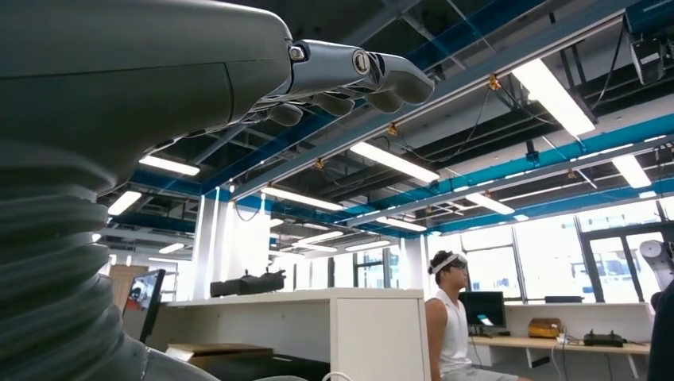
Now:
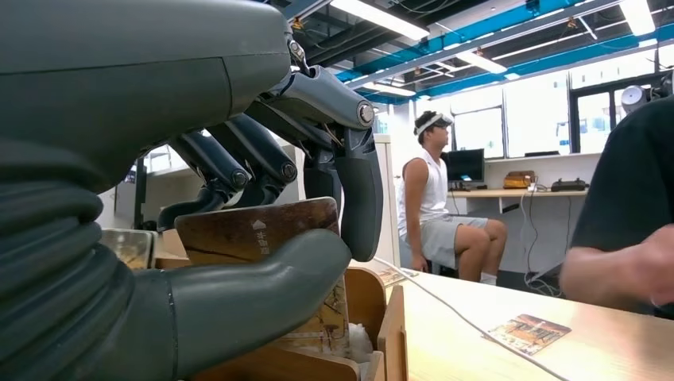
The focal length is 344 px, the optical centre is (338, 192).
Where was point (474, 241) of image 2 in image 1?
out of view
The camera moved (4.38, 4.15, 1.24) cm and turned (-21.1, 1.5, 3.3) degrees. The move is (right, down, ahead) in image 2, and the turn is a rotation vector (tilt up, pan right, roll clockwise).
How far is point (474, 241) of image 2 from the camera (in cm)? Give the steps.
Match in image 1: out of view, so can't triangulate
Depth by eye: about 188.8 cm
